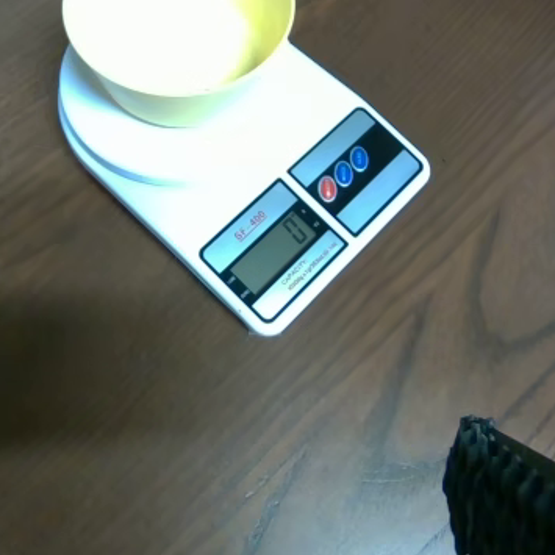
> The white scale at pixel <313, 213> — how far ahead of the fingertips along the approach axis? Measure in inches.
8.1 inches.
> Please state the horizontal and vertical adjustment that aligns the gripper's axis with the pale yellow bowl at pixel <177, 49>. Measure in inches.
0.8 inches to the left, 2.4 inches up.
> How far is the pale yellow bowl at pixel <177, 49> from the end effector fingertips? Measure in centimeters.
25.8 centimeters.
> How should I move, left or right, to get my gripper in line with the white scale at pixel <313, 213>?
Right.
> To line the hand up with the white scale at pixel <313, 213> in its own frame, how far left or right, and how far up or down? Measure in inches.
2.2 inches to the right, 0.9 inches down.
